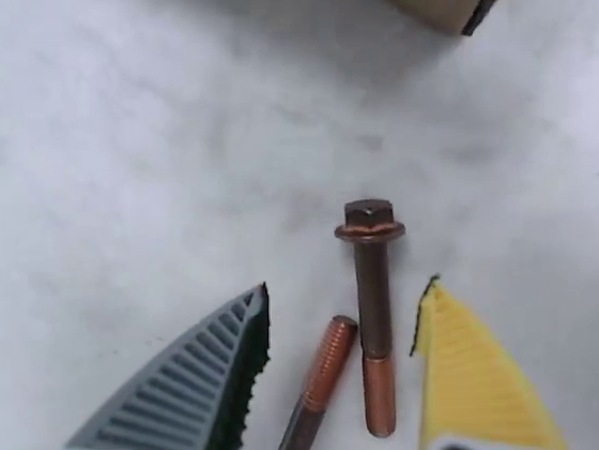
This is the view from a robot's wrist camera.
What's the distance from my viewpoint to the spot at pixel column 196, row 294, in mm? 162mm.
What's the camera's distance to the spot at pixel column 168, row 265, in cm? 16.2cm.
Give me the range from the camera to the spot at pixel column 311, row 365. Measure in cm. 15.6cm.
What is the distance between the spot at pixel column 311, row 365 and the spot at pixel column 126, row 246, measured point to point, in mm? 73mm.
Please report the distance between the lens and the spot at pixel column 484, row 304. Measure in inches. 5.8in.
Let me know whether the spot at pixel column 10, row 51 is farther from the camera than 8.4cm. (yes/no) Yes.
